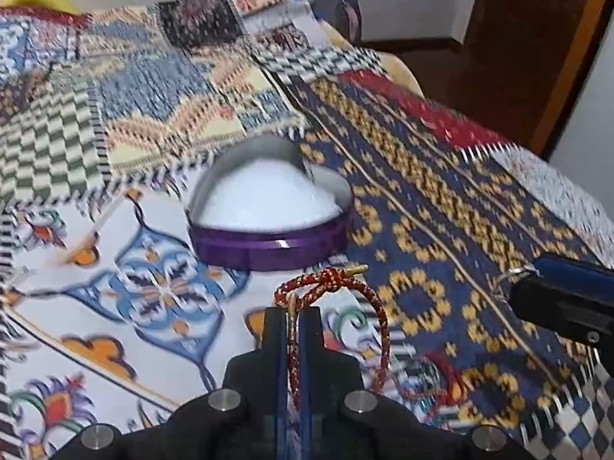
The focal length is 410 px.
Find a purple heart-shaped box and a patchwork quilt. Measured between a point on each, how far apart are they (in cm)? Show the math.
Purple heart-shaped box: at (235, 249), depth ≈ 23.4 cm
Patchwork quilt: at (47, 297), depth ≈ 18.7 cm
Gap in the image plane ≈ 10.1 cm
Depth gap = 23.4 − 18.7 = 4.7 cm
Distance = √(gap in the image plane² + depth gap²) = √(10.1² + 4.7²) = 11.1 cm
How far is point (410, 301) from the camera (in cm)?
22.4
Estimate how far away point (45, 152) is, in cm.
30.5
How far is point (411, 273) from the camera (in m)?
0.238
